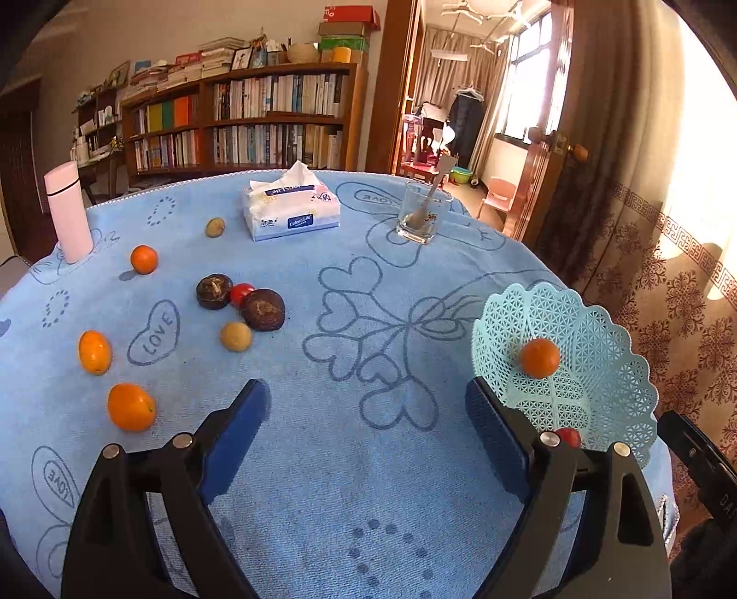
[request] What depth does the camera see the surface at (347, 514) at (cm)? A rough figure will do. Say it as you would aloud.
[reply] Fourteen centimetres
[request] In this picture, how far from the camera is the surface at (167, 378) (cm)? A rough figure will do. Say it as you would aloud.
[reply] Nineteen centimetres
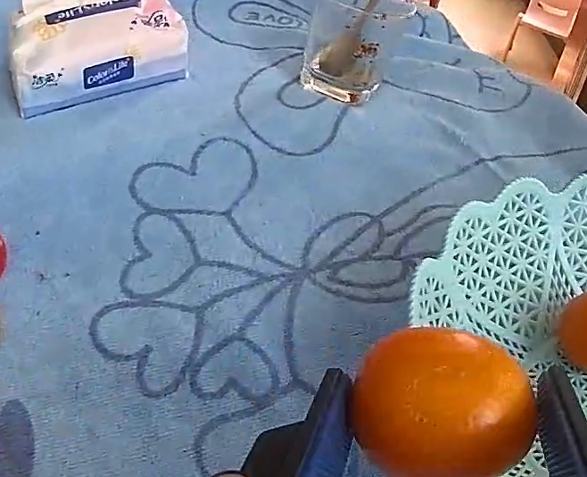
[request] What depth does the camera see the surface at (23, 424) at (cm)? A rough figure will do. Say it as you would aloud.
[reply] Nineteen centimetres
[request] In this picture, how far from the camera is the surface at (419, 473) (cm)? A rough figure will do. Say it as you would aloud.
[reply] Ten centimetres
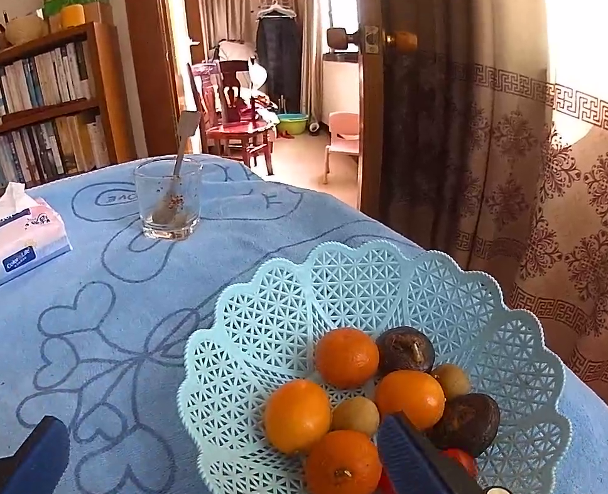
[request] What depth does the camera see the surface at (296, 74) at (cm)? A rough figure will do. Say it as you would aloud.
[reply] Four hundred thirty-two centimetres
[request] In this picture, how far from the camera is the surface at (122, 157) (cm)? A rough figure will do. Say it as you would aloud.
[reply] One hundred sixteen centimetres
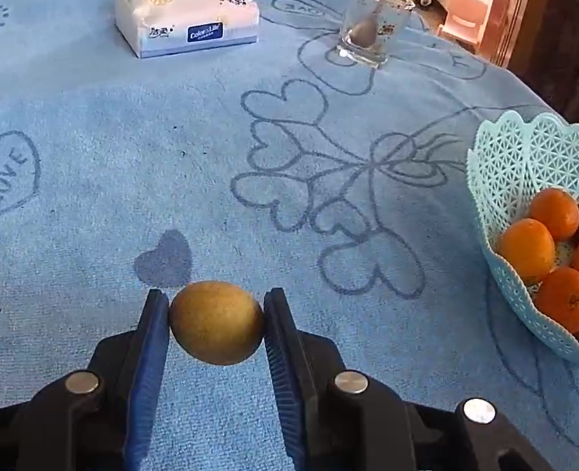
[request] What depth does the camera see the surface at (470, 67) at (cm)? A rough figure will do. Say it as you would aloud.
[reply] Forty-four centimetres
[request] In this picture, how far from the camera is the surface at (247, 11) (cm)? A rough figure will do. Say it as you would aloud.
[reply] Thirty-seven centimetres
